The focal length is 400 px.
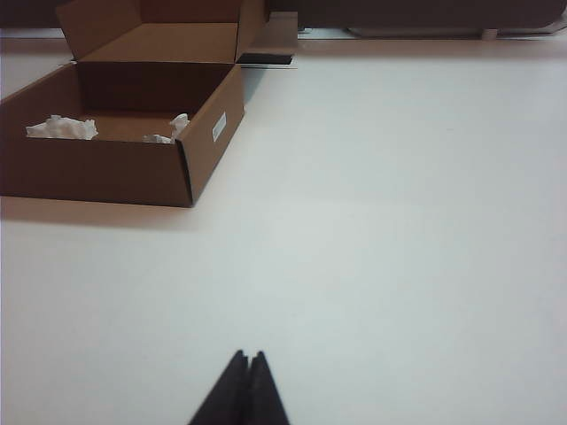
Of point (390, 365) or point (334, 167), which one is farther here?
point (334, 167)

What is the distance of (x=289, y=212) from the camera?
0.330 meters

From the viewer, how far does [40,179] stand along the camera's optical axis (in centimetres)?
34.2

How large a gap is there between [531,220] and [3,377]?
0.366m

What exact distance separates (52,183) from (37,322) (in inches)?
5.42

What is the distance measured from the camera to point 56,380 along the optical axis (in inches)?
8.67

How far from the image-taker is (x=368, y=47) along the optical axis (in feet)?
2.207

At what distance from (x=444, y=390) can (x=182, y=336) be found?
0.148m

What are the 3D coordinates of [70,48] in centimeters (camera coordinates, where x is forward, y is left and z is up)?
(46.8, 25.2, 18.9)

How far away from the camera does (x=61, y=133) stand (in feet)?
1.260

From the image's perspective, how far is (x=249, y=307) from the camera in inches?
10.02

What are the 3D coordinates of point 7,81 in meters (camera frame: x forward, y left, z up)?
(0.603, 0.421, 0.195)

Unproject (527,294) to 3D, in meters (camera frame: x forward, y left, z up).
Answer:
(0.257, -0.151, -0.053)

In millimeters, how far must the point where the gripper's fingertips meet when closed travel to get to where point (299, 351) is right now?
141

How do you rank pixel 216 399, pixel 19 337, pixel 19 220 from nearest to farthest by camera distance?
pixel 216 399
pixel 19 337
pixel 19 220

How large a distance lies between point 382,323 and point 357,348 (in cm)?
2.4

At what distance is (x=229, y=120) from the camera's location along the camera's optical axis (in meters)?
0.418

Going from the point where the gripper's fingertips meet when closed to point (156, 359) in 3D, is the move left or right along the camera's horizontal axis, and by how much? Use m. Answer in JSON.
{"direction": "left", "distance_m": 0.066}

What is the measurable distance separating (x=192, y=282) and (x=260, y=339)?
6.7 cm

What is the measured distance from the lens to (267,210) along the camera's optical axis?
13.12 inches

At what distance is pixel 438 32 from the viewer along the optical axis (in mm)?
686

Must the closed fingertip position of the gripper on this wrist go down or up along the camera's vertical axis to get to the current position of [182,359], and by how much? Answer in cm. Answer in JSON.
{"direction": "down", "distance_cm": 4.6}

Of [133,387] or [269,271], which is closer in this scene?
[133,387]

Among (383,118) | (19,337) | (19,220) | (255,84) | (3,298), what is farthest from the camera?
(255,84)

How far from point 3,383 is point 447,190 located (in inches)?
13.32

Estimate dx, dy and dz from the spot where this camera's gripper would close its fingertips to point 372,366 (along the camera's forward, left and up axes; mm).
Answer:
(125, -55, -48)

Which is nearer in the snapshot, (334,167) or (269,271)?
(269,271)
